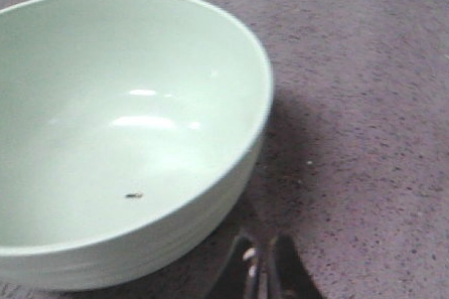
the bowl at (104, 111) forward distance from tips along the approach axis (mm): 226
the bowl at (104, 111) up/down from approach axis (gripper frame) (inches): down 1.3
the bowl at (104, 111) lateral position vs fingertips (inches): left 4.2
